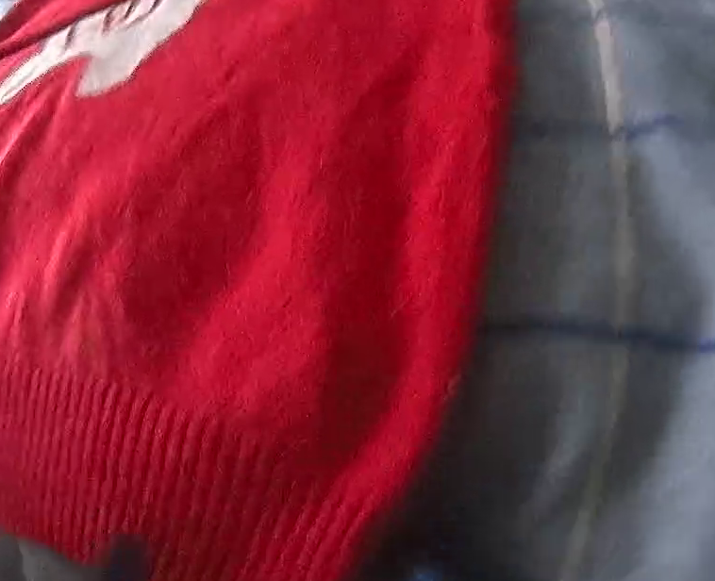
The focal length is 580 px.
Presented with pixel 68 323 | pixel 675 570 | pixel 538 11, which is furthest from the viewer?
pixel 538 11

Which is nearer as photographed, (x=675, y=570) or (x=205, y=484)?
(x=675, y=570)

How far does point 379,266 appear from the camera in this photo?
11.0cm

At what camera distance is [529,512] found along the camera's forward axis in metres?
0.086

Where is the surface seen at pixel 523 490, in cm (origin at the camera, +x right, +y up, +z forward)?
(2.7, -3.1, 8.7)

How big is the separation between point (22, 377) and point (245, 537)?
70 mm

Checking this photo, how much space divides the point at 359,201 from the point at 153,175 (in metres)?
0.054

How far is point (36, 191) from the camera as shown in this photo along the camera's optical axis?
0.152 metres

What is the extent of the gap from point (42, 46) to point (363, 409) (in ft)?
0.856

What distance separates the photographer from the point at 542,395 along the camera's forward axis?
0.093 m

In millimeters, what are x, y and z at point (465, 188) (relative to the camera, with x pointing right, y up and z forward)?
(22, 21, 114)

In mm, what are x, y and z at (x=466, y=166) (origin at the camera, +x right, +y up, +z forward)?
(22, 26, 116)

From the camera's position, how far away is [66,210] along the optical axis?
14.1cm

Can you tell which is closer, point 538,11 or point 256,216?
point 256,216

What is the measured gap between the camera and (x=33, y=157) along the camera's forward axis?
0.533ft

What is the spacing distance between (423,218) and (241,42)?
9.3 centimetres

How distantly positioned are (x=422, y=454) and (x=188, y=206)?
0.076 metres

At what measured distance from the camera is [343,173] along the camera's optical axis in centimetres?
12.3

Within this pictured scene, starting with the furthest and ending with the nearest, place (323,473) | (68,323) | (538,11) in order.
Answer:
(538,11), (68,323), (323,473)

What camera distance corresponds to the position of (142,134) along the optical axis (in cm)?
14.9

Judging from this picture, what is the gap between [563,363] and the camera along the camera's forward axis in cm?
9.4

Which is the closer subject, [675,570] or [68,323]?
[675,570]

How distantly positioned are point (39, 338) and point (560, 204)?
0.390 ft
